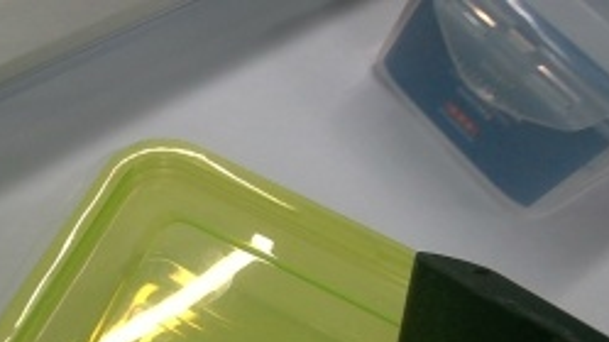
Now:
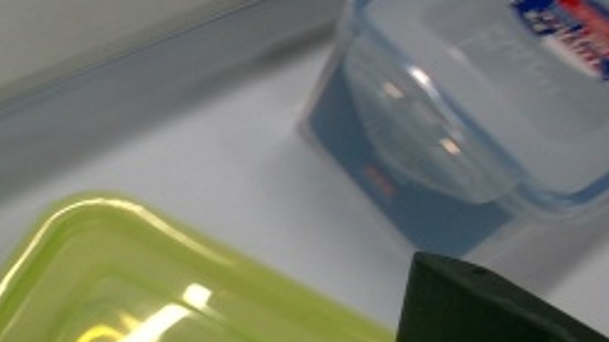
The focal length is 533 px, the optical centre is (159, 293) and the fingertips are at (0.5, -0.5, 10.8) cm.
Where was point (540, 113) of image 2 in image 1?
out of view
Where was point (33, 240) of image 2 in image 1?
[97, 191]
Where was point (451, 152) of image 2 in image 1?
[547, 79]
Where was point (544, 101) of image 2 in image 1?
out of view
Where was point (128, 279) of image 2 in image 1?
[195, 226]
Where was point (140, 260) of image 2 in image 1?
[208, 205]
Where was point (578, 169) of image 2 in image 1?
out of view
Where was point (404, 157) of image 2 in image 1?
[492, 89]
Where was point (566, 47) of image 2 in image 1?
out of view
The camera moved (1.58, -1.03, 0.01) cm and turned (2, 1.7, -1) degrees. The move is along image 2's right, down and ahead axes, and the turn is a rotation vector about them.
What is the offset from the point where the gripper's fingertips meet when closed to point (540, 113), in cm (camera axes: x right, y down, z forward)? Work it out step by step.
Match in image 1: out of view, so can't triangulate
Estimated depth ≈ 20.0 cm
Right of the camera ≈ 14.5 cm
Down from the camera ≈ -6.9 cm
From the fingertips = (right, down, depth) - fingertips = (14.5, -6.9, 20.0) - (0.5, -0.5, 10.8) = (14.0, -6.4, 9.2) cm
Would the fingertips close on that exact spot? no
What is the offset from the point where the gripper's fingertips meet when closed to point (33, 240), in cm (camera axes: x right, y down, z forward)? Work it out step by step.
Match in image 1: (97, 191)
Lens distortion: small
Corrected for the turn = (97, 191) rotated by (-2, -1.7, 1) degrees = (83, 209)
Parallax in x = 83 - 33 = 50 px
Pixels from centre = 83 - 159 = -76 px
Depth = (focal length × move right - pixels from centre × move ahead) / parallax = (533 × 1.58 - (-76) × 0.01) / 50 = (842.14 - (-0.76)) / 50 = 842.9 / 50 = 16.9 cm
Right of the camera = (x - centre x) × depth / focal length = (33 - 159) × 16.9 / 533 = -4.0 cm
Down from the camera = (y - centre y) × depth / focal length = (240 - 293) × 16.9 / 533 = -1.7 cm
From the fingertips = (right, down, depth) - fingertips = (-4.0, -1.7, 16.9) - (0.5, -0.5, 10.8) = (-4.5, -1.2, 6.1) cm
Would the fingertips close on that exact spot? no
